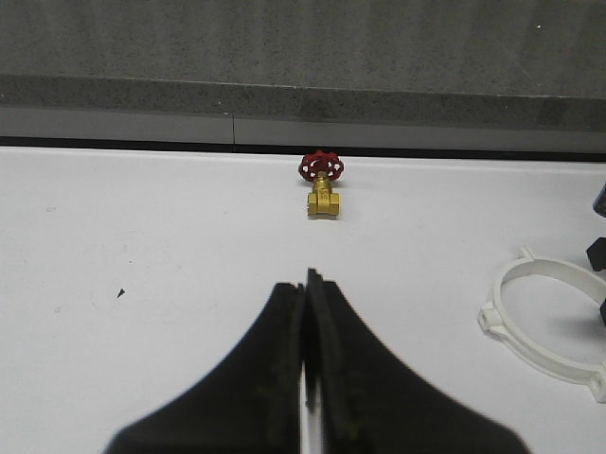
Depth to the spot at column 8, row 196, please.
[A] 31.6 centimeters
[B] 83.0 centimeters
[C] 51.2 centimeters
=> C
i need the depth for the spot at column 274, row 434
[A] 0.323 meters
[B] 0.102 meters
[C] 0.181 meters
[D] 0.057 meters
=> D
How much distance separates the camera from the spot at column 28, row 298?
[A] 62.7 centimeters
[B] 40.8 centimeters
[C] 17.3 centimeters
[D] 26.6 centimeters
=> B
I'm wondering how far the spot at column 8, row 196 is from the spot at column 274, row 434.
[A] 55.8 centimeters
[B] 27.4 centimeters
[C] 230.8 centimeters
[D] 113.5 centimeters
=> A
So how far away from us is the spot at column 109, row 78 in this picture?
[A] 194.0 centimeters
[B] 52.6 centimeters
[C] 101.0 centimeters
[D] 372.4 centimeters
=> B
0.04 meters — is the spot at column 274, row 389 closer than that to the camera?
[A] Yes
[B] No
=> B
